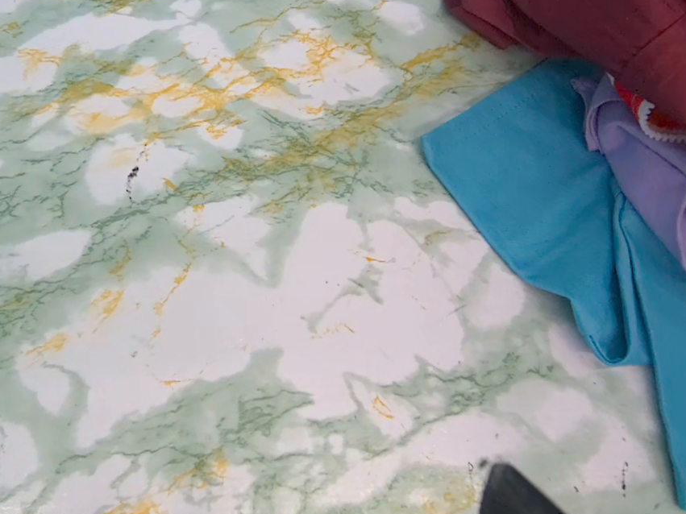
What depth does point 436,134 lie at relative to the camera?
348mm

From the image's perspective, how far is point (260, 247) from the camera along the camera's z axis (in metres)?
0.299

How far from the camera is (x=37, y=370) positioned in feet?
0.814

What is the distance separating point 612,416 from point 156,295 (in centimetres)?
23.7

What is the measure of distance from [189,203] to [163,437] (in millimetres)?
116

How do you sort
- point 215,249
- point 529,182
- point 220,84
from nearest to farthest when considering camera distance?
point 215,249 < point 220,84 < point 529,182

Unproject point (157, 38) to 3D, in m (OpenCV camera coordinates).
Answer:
(-0.121, -0.136, 0.328)

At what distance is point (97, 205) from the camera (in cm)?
28.2

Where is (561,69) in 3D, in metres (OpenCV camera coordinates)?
(0.141, -0.119, 0.391)

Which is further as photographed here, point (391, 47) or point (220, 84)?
point (391, 47)

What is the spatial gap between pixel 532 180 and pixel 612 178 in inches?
1.94

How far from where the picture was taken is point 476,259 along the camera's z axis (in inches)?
13.00

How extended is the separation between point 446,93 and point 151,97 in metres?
0.191

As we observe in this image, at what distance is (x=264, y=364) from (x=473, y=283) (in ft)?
0.407

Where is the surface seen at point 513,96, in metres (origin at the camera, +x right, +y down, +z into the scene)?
(0.106, -0.099, 0.374)

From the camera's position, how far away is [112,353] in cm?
26.0

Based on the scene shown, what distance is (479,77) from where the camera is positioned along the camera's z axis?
0.378 metres

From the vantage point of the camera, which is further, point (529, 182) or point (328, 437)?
point (529, 182)

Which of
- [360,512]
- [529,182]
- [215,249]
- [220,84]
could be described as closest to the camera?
[360,512]

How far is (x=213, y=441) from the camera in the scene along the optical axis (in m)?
0.262

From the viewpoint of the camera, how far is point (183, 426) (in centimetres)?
26.0

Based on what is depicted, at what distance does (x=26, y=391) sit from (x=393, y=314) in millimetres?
191

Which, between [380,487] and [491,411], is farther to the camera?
[491,411]
